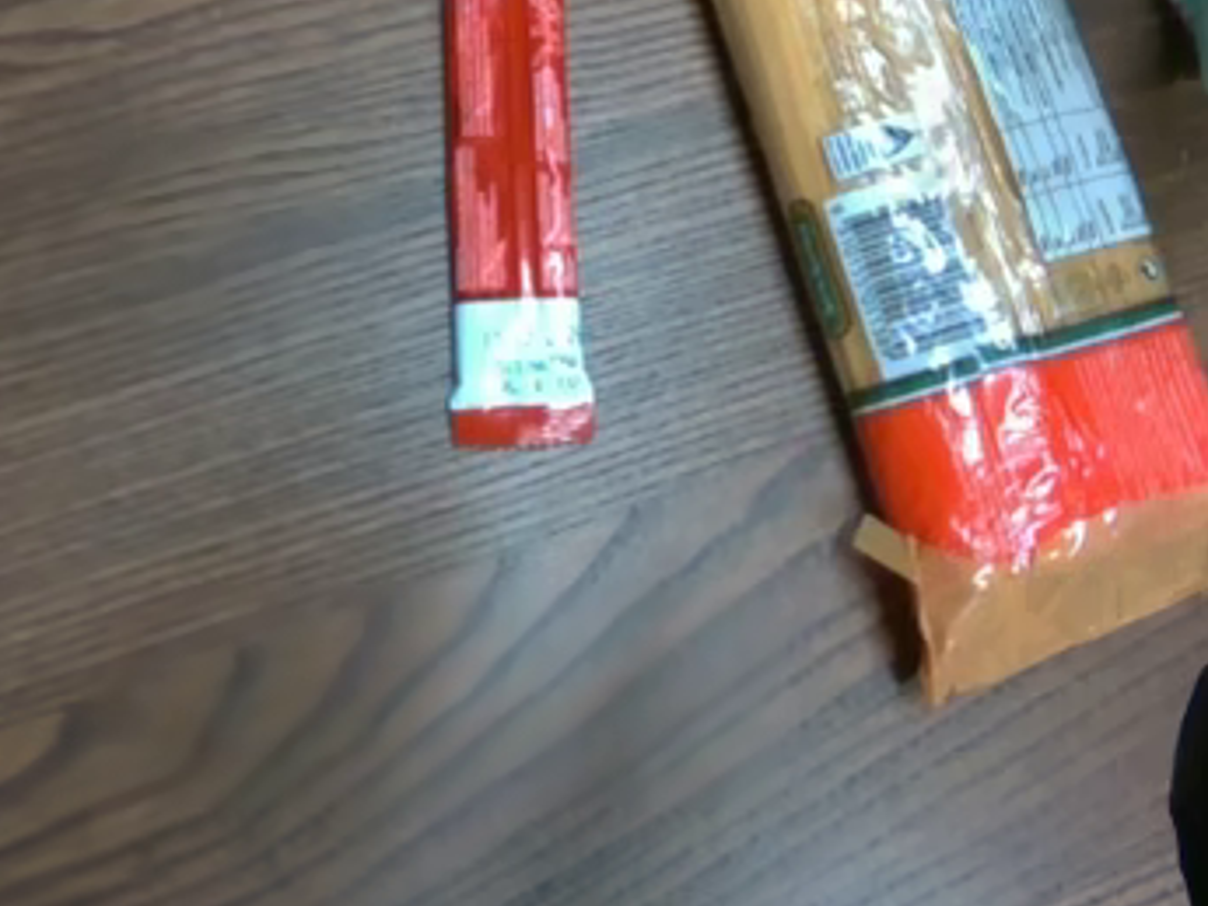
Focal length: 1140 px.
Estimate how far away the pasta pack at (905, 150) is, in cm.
26.8
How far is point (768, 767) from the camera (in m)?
0.265
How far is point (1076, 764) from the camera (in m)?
0.274
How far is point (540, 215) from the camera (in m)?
0.269
